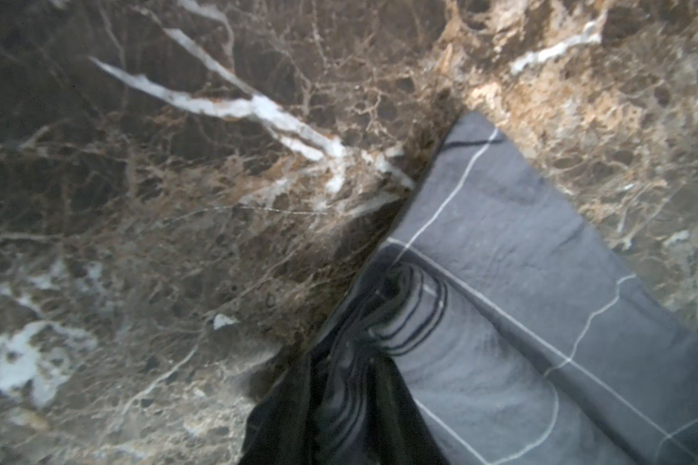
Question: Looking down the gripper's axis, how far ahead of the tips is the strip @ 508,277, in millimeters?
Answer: 24 mm

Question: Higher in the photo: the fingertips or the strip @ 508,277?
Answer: the strip @ 508,277

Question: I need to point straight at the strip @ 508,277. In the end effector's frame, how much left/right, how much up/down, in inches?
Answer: right by 2.5 in, up by 0.8 in

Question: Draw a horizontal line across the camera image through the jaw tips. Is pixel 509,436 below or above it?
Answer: below

